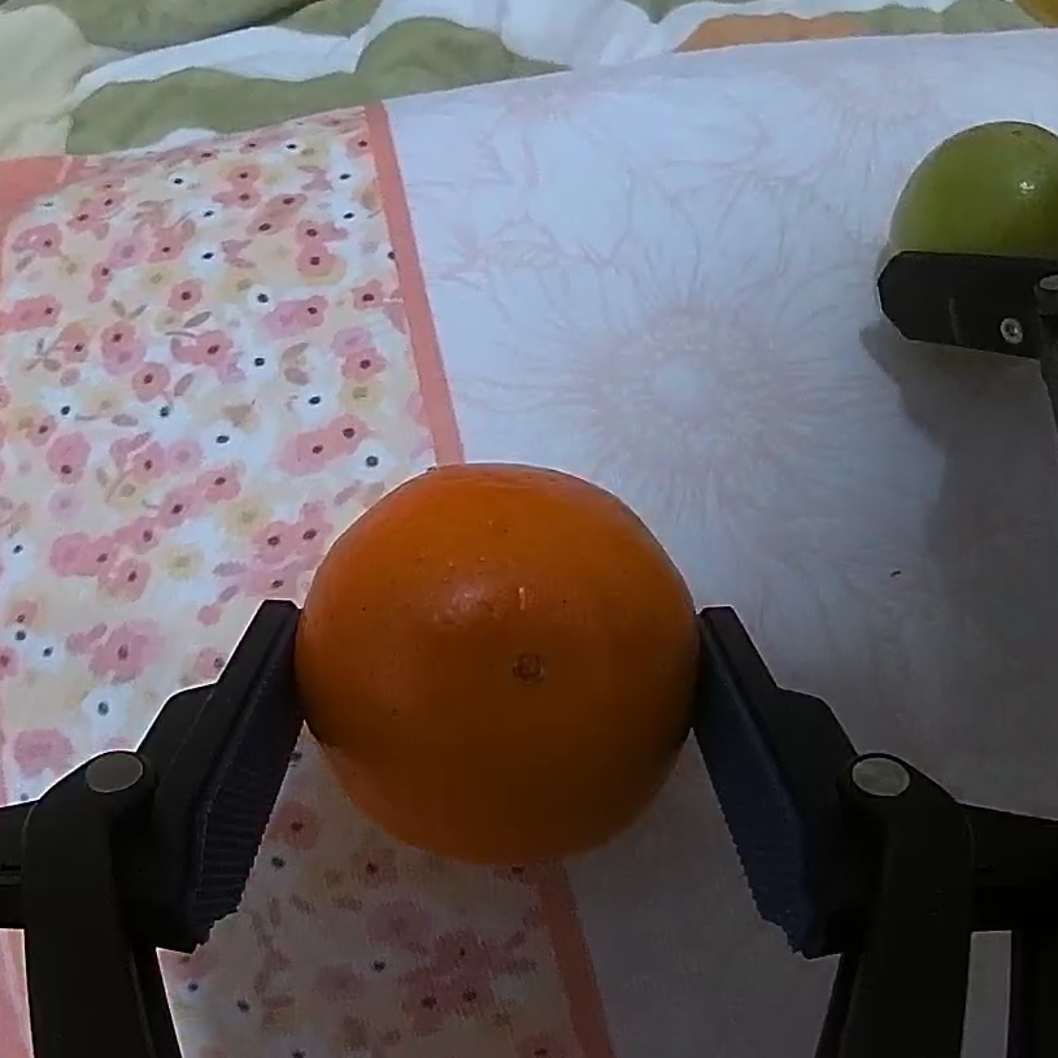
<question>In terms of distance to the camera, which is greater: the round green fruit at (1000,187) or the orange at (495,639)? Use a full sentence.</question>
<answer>Between the round green fruit at (1000,187) and the orange at (495,639), the object deeper in the scene is the round green fruit.</answer>
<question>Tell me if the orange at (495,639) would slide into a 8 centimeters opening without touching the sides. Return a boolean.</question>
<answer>true</answer>
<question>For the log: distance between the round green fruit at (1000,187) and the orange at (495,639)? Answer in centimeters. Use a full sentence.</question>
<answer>Measured point to point, the round green fruit at (1000,187) and the orange at (495,639) are 13.5 centimeters apart.</answer>
